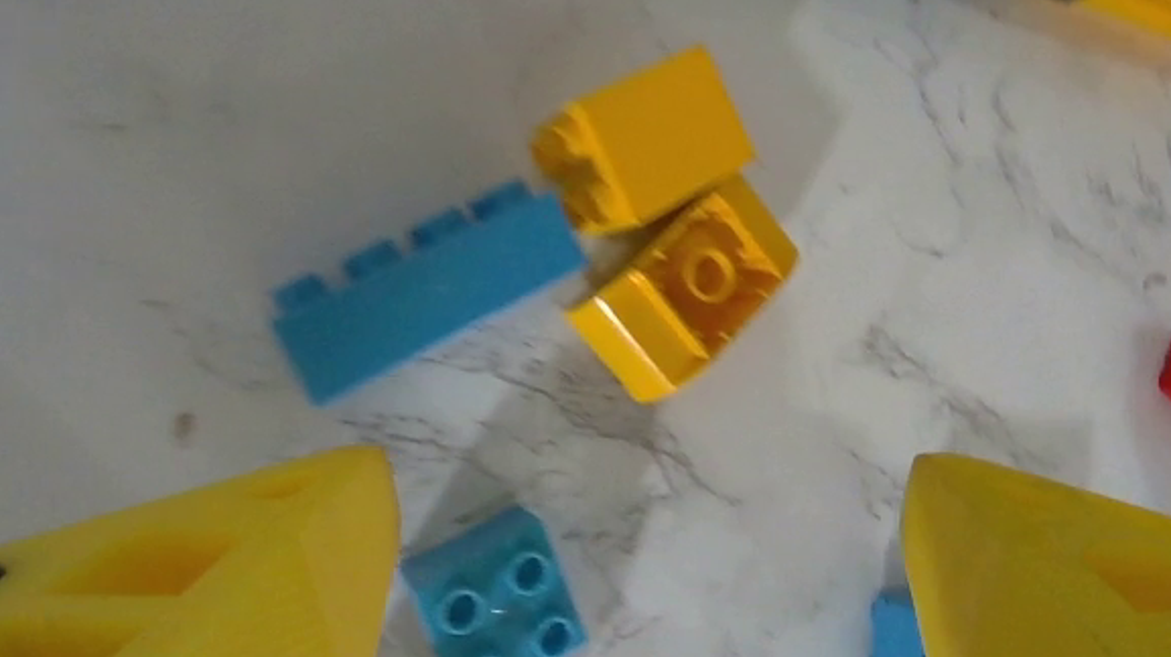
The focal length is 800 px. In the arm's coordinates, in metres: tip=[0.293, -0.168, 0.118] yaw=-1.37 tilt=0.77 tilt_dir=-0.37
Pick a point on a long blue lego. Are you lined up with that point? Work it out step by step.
Long blue lego: pixel (471, 266)
Spot straight below the gripper: (442, 408)
Gap right in the image ≈ -0.003 m
Gap up in the image ≈ 0.032 m
Image right, in the arm's axes = (cos(yaw), sin(yaw)) = (cos(-1.37), sin(-1.37)) = (0.199, -0.980)
Image up, in the arm's axes = (-sin(yaw), cos(yaw)) = (0.980, 0.199)
Move = gap right × image right + gap up × image up = -0.003 × (0.199, -0.980) + 0.032 × (0.980, 0.199) = (0.031, 0.009) m
Goal = tip + move = (0.293, -0.168) + (0.031, 0.009) = (0.324, -0.159) m
Distance to move = √(0.031² + 0.009²) = 0.032 m
Lined up (within 0.02 m)? 0.032 ≥ 0.02, so no
